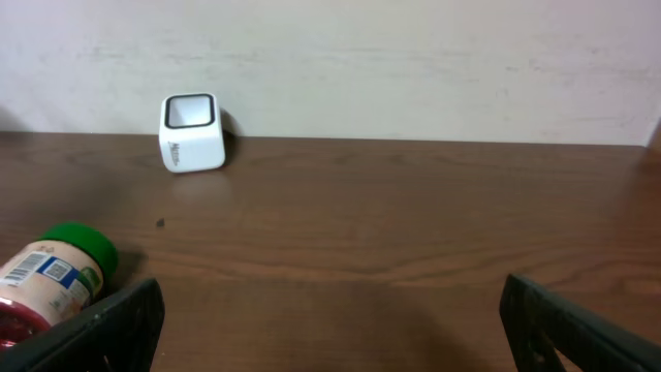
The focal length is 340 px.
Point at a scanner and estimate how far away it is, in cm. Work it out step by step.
Pixel: (192, 131)
Edge pixels: (158, 136), (222, 129)
Apparent size = sqrt((222 - 158)^2 + (136 - 129)^2) = 64 px
Real size: about 8.7 cm
Distance from the camera = focal length * real size / apparent size = 340 * 8.7 / 64 = 46.2 cm
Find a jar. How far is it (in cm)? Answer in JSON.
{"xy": [51, 279], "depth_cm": 24.2}
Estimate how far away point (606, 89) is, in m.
0.536
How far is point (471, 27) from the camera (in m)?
0.502
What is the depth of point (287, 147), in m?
0.577
